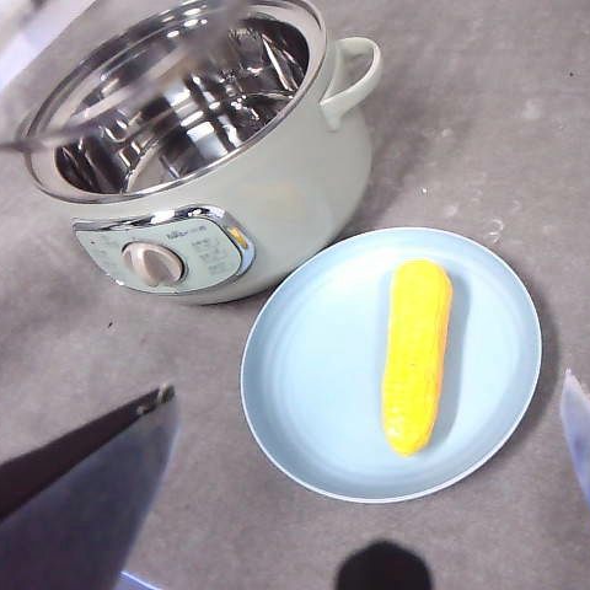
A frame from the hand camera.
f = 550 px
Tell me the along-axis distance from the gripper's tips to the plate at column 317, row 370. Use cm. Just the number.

22.7

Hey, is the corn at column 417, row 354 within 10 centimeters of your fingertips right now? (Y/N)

N.

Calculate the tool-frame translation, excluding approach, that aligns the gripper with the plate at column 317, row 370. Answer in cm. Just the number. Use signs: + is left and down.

4.0, 11.9

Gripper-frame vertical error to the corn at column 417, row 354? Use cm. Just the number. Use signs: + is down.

8.4

